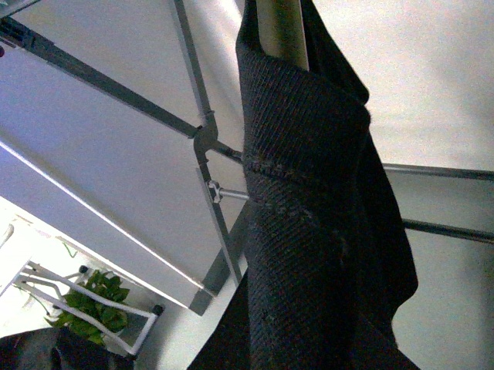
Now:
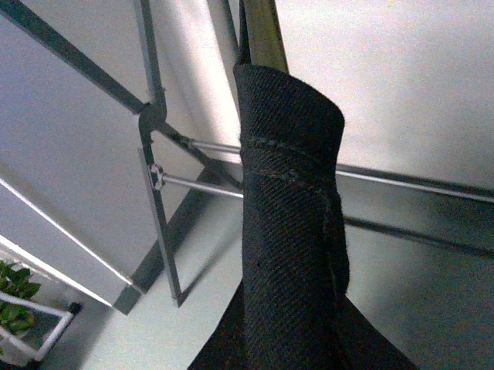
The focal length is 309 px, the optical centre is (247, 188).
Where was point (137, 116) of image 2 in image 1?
[192, 139]
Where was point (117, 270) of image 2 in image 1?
[189, 277]
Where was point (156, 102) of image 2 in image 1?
[207, 124]
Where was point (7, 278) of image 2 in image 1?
[103, 285]
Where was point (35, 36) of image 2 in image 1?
[103, 90]
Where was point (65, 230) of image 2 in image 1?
[142, 244]
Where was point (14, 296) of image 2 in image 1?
[110, 300]
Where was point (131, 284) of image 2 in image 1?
[202, 288]
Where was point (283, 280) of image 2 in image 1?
on the gripper
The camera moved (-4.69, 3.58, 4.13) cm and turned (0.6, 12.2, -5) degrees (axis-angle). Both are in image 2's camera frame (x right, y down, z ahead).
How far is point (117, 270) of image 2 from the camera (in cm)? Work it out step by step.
Match in image 1: (189, 277)
Lens distortion: small
Without the rotation = (189, 277) rotated by (-0.6, -12.2, 5) degrees = (108, 278)
Disparity in x = 108 - 117 = -9 px, too small to triangulate
Depth ~ 112.2 cm
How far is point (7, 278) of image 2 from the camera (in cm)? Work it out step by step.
Match in image 1: (103, 285)
Lens distortion: small
Without the rotation = (103, 285) rotated by (-0.6, -12.2, 5) degrees = (2, 285)
Disparity in y = 285 - 278 = 7 px, too small to triangulate
Depth ~ 119.8 cm
